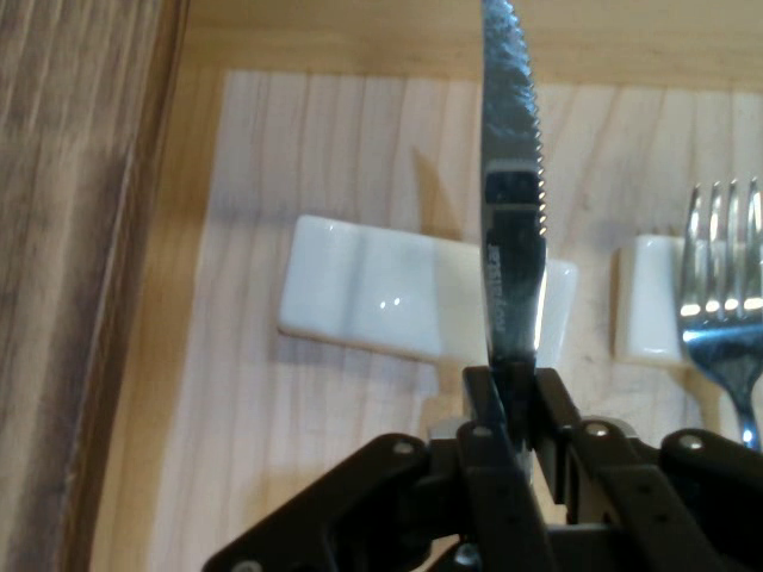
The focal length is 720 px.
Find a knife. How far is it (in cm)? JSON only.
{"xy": [509, 169], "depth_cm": 16.3}
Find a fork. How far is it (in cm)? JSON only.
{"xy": [721, 292], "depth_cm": 23.9}
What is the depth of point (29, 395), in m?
0.17
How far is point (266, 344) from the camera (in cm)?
28.1
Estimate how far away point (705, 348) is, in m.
0.24
